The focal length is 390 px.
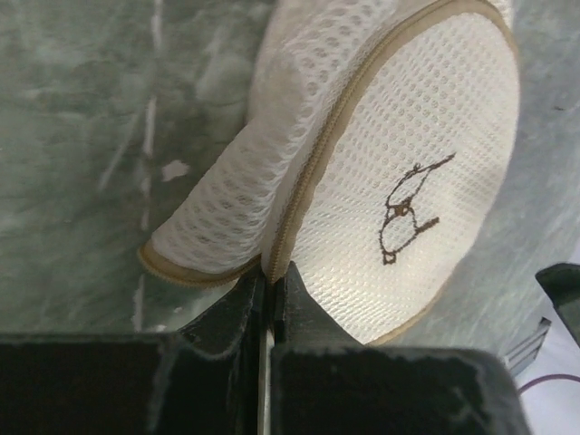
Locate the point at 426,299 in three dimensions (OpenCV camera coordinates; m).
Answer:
(0.075, 0.045, 0.212)

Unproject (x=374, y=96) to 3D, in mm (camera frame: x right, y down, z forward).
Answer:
(27, -39, 125)

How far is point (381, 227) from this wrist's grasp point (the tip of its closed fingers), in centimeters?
4.9

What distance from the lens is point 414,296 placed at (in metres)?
0.204

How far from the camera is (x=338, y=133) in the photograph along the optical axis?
115 mm

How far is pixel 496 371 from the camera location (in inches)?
1.28

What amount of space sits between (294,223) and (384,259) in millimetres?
73

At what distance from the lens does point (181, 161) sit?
0.411 ft

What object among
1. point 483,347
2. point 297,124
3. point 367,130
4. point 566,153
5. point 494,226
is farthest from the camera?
point 483,347

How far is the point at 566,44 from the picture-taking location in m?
0.272

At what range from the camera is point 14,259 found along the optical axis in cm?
10.5

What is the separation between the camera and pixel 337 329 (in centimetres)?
8.3

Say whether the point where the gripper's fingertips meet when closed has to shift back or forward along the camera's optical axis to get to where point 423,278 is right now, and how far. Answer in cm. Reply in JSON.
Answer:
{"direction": "forward", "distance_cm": 5.5}

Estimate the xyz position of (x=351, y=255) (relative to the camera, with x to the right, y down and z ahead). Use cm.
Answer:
(2.5, 1.6, 16.3)

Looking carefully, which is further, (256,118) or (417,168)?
(417,168)

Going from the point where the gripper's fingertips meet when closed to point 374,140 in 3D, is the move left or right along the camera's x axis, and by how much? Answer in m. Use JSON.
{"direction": "right", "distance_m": 0.035}

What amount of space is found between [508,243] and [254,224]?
0.315 meters

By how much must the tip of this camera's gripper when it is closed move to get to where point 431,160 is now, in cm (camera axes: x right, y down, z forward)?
(6.5, -4.2, 1.6)

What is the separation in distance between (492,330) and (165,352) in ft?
1.536

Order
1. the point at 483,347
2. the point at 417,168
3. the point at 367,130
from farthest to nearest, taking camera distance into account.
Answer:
the point at 483,347
the point at 417,168
the point at 367,130

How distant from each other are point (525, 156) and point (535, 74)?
2.56 inches

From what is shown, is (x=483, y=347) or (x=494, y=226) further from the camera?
(x=483, y=347)

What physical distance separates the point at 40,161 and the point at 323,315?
0.269 feet

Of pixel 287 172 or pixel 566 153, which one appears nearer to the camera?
pixel 287 172

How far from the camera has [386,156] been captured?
5.73 inches

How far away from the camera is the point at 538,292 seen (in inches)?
19.56

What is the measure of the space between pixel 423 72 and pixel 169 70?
8.3cm
